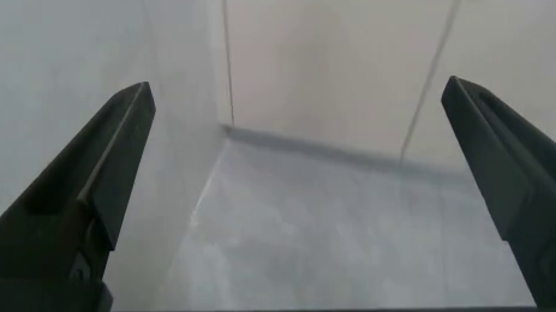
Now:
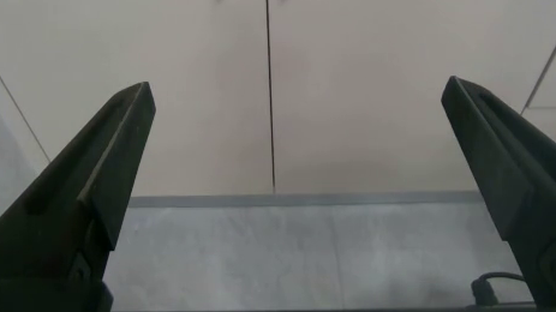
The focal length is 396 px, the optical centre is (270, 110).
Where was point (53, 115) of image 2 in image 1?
[257, 58]
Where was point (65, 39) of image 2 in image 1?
[294, 2]
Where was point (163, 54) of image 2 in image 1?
[363, 25]
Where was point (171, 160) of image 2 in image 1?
[331, 111]
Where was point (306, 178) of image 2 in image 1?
[437, 147]
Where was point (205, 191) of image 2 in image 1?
[347, 143]
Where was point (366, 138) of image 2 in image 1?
hidden
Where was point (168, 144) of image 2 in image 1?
[335, 97]
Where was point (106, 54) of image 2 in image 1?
[319, 18]
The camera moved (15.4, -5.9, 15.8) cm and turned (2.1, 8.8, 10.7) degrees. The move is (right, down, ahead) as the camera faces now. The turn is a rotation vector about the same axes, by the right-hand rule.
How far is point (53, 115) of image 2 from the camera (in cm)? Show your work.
Match in image 1: (257, 58)
Lens distortion: small
Corrected for the turn = (257, 58) rotated by (-2.1, -8.8, -10.7) degrees = (188, 81)
Parallax in x = 188 - 53 = 135 px
Pixels from centre = 188 - 270 = -82 px
Depth = (focal length * move right - pixels from centre * move ahead) / parallax = (396 * 15.4 - (-82) * 15.8) / 135 = (6098.4 - (-1295.6)) / 135 = 7394 / 135 = 54.8 cm
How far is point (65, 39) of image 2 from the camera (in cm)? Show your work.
Match in image 1: (294, 2)
Lens distortion: small
Corrected for the turn = (294, 2) rotated by (-2.1, -8.8, -10.7) degrees = (214, 20)
Parallax in x = 214 - 65 = 149 px
Pixels from centre = 214 - 270 = -56 px
Depth = (focal length * move right - pixels from centre * move ahead) / parallax = (396 * 15.4 - (-56) * 15.8) / 149 = (6098.4 - (-884.8)) / 149 = 6983.2 / 149 = 46.9 cm
